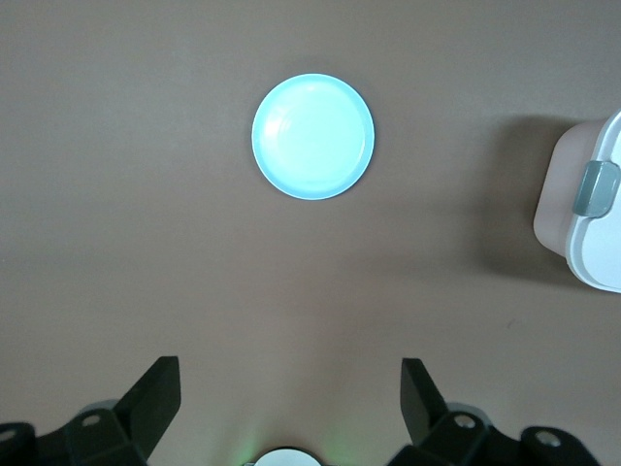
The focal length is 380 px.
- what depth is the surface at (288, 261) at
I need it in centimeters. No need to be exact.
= 63
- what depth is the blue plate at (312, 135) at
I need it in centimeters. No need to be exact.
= 58
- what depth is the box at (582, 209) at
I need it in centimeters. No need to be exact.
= 44
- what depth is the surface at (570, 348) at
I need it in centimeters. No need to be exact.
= 64
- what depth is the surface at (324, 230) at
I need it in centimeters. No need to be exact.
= 62
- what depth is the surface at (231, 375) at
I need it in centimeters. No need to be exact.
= 68
